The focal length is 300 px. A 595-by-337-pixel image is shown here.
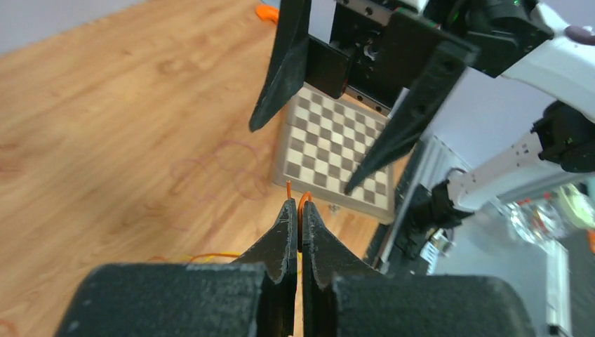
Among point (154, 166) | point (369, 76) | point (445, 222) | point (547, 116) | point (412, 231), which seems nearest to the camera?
point (369, 76)

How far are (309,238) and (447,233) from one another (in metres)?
0.755

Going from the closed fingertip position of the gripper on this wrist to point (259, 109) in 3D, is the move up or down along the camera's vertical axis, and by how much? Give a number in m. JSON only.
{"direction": "up", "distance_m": 0.067}

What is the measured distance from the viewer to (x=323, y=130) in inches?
27.01

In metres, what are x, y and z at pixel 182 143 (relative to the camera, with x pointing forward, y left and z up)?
(0.552, 0.219, 0.051)

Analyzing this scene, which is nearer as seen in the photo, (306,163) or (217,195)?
(217,195)

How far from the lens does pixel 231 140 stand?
59.9 cm

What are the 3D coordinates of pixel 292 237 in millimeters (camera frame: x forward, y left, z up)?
(99, 4, -22)

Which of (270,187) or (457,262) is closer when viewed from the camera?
(270,187)

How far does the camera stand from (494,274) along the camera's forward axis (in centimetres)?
77.4

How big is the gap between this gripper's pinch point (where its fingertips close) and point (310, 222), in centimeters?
3.8

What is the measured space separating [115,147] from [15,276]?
0.216 meters

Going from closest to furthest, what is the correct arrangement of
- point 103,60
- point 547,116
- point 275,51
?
point 275,51, point 547,116, point 103,60

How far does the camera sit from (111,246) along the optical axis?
43.9 cm

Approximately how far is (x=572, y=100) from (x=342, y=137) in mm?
428

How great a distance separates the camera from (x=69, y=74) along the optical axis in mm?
511

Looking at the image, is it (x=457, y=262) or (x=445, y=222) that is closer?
(x=445, y=222)

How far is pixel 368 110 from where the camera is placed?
79.2cm

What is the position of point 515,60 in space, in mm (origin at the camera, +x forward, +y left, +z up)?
(278, -197, 102)

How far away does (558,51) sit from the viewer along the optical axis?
283mm

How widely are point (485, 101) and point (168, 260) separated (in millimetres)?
818

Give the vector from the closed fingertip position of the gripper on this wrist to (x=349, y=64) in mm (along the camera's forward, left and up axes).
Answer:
(104, -40, 106)

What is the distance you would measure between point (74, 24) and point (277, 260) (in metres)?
0.688

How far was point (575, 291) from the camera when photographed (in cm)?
90.2

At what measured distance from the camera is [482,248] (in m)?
0.795

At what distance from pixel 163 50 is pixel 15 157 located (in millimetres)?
319

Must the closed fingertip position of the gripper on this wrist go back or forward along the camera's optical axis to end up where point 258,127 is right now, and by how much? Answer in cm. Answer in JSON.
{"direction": "forward", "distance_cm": 10.6}
